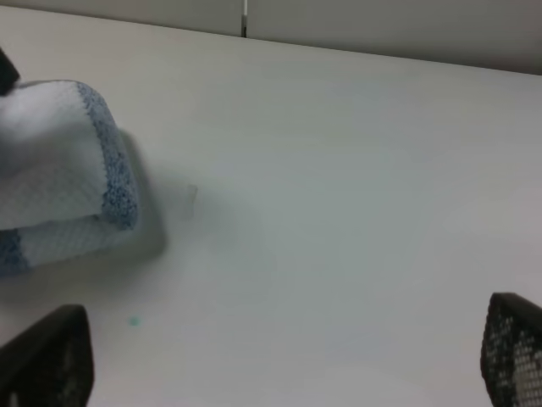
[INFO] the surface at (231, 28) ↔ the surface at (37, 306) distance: 16.4 inches
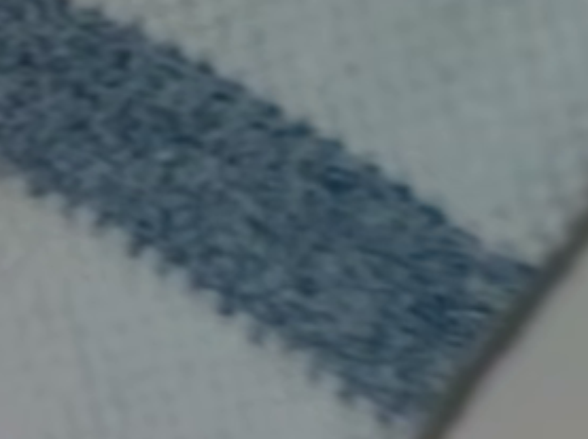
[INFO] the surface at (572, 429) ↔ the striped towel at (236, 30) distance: 4.7 inches
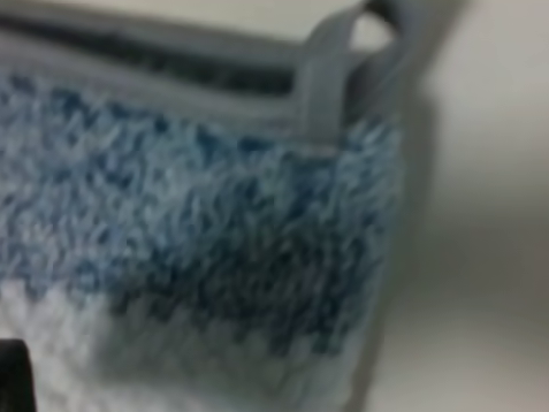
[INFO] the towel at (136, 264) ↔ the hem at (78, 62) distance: 1.5 inches
